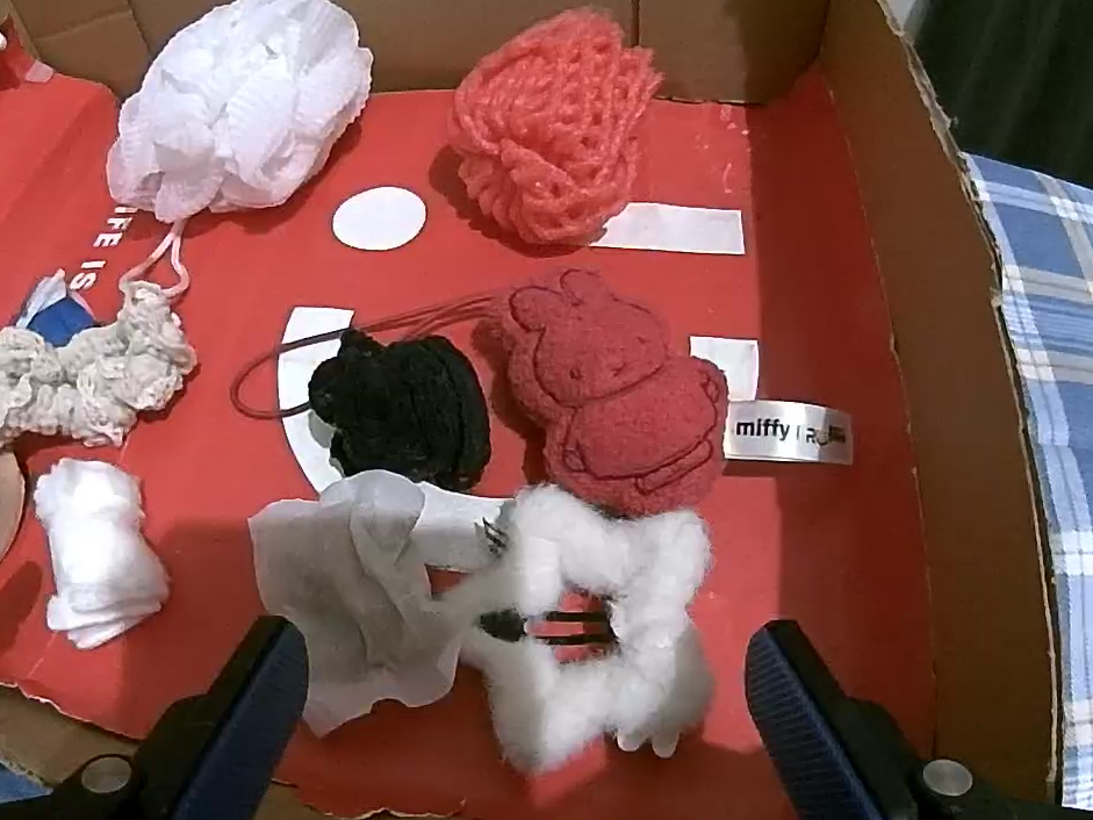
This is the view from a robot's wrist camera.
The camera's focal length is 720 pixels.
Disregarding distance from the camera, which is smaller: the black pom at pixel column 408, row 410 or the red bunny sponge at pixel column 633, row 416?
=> The black pom.
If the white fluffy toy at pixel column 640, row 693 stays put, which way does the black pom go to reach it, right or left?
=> Right.
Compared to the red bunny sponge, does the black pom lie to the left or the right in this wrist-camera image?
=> Left.
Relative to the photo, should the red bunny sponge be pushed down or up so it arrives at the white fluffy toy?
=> Down.
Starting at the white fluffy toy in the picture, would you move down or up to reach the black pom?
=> Up.
